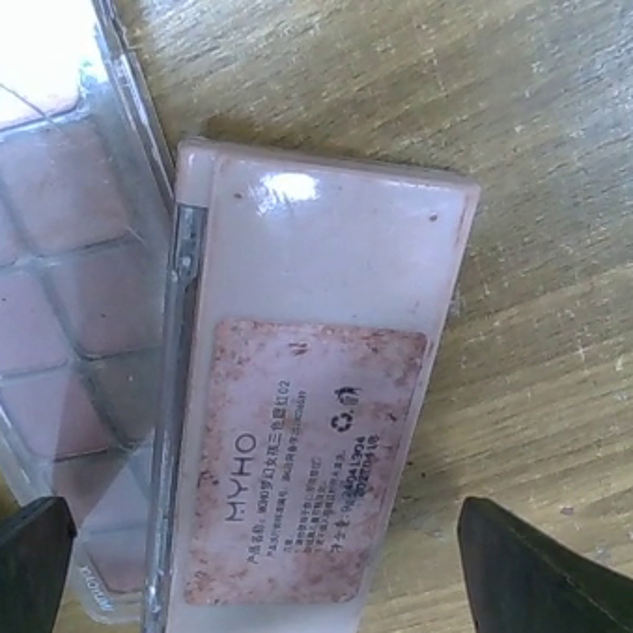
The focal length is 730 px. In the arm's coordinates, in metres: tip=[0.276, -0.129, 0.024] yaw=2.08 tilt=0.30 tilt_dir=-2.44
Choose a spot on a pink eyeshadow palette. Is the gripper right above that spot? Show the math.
Pink eyeshadow palette: at (299, 467)
Going straight down, the gripper lands at: (263, 511)
Error right in the image ~ 0.008 m
Error up in the image ~ 0.020 m
Image right, in the arm's axes = (cos(yaw), sin(yaw)) = (cos(2.08), sin(2.08)) = (-0.487, 0.873)
Image up, in the arm's axes = (-sin(yaw), cos(yaw)) = (-0.873, -0.487)
Move = error right * image right + error up * image up = 0.008 * (-0.487, 0.873) + 0.020 * (-0.873, -0.487) = (-0.021, -0.003) m
Target = tip + move = (0.276, -0.129) + (-0.021, -0.003) = (0.255, -0.132) m
Distance to move = sqrt((-0.021)**2 + (-0.003)**2) = 0.021 m
Lined up (within 0.02 m)? 0.021 >= 0.02, so no
